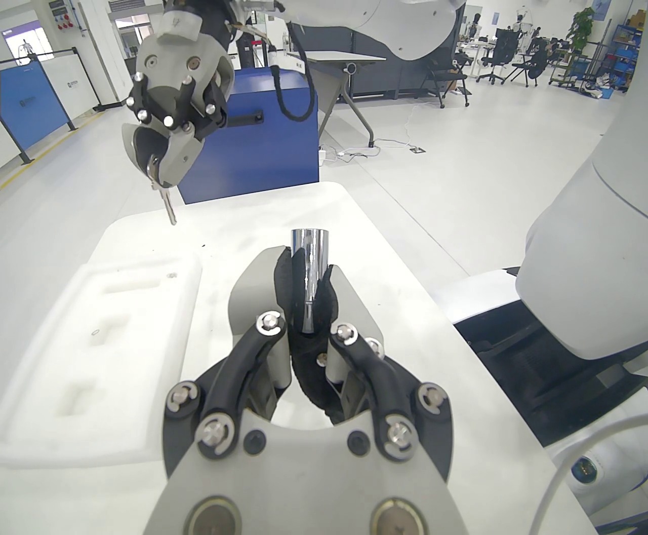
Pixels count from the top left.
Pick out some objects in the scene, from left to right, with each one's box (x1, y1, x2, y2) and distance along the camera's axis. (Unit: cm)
1. white foam tray: [0, 256, 201, 468]; 27.1 cm
2. blue partition panel: [179, 68, 319, 204]; 63.4 cm
3. black office chair: [419, 47, 470, 108]; 356.7 cm
4. black office chair: [476, 28, 519, 85]; 422.5 cm
5. black office chair: [501, 40, 548, 87]; 449.4 cm

